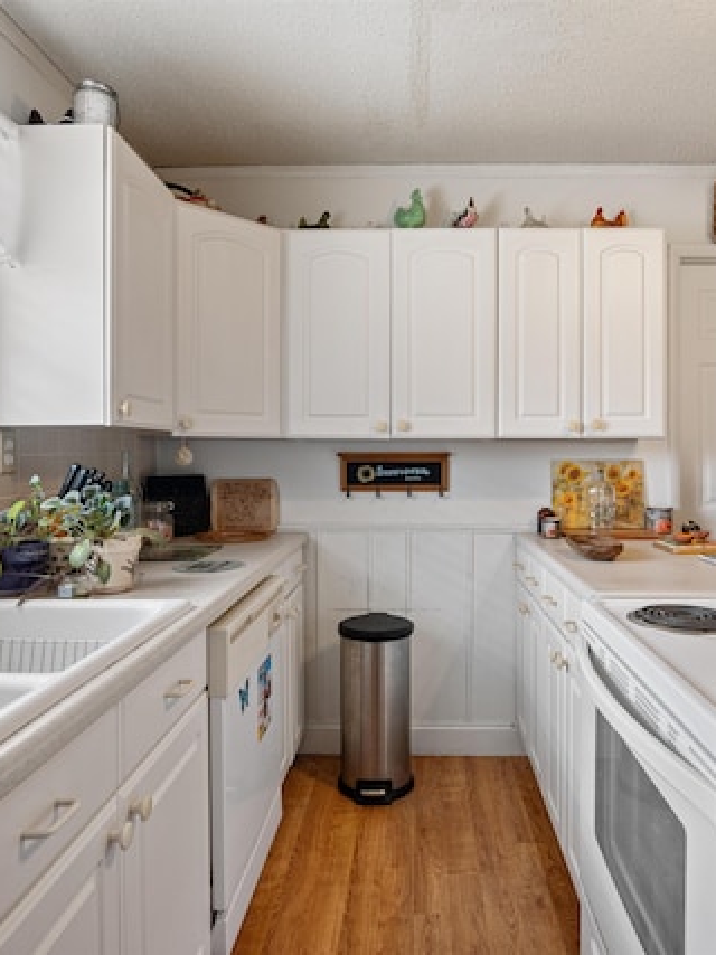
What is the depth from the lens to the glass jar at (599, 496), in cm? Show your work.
Edges: (600, 465), (599, 535)
Physical size across the view ≈ 29.9 cm
Apparent size = √((600 - 599)² + (535 - 465)²) = 70 px
Focal length ≈ 620 px
Depth = focal length × physical size / apparent size = 620 × 29.9 / 70 = 264.8 cm
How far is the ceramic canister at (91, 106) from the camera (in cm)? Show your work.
Edges: (91, 79), (91, 124)
Physical size across the view ≈ 12.6 cm
Apparent size = 124 - 79 = 45 px
Depth = focal length × physical size / apparent size = 620 × 12.6 / 45 = 173.6 cm
